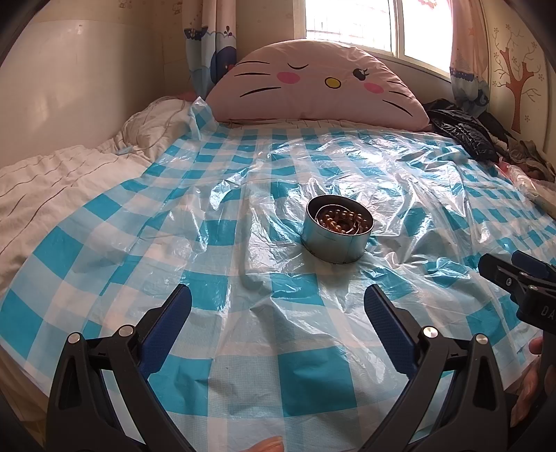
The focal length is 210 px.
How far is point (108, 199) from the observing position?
0.26 meters

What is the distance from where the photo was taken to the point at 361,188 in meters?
0.41

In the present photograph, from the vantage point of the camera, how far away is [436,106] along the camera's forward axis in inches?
32.39

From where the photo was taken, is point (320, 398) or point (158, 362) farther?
point (320, 398)

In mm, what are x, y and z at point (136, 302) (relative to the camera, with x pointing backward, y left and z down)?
(-170, 139, 75)

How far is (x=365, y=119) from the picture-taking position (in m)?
0.81

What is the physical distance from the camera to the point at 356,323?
18.5 centimetres

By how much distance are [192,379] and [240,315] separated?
7.9cm

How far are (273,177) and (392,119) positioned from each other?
74.7 cm

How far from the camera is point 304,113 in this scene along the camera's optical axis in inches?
33.45

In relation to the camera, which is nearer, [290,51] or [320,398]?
[320,398]

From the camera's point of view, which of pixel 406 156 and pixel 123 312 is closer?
pixel 123 312

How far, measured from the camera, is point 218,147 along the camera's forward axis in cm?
64.7

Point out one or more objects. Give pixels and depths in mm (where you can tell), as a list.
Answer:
- blue-and-white checked plastic sheet [243, 368]: 142 mm
- round metal tin [336, 233]

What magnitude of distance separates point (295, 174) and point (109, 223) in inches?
14.80

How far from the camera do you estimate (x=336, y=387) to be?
0.12 metres

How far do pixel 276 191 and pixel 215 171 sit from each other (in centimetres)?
19.0

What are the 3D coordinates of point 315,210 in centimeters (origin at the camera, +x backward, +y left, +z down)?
(-31.2, -5.8, -2.3)
